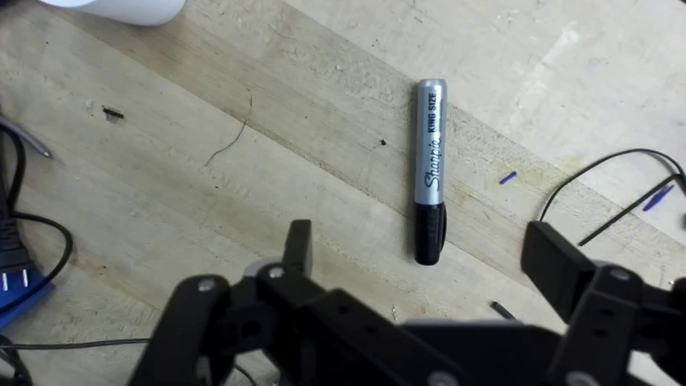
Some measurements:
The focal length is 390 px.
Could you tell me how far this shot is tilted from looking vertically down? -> 14°
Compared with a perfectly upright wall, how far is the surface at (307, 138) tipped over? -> 90°
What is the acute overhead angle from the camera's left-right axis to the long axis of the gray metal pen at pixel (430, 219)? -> 87°
